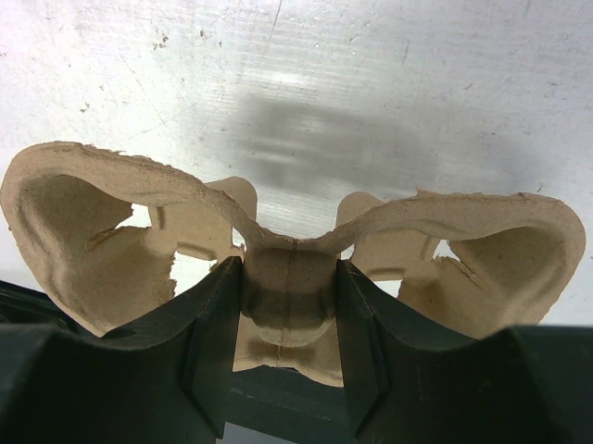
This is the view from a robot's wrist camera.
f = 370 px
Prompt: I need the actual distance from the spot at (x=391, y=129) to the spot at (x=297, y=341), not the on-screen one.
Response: Just about 12.7 centimetres.

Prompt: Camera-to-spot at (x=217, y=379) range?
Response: Approximately 9.9 centimetres.

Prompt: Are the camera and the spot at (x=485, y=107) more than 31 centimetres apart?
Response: No.

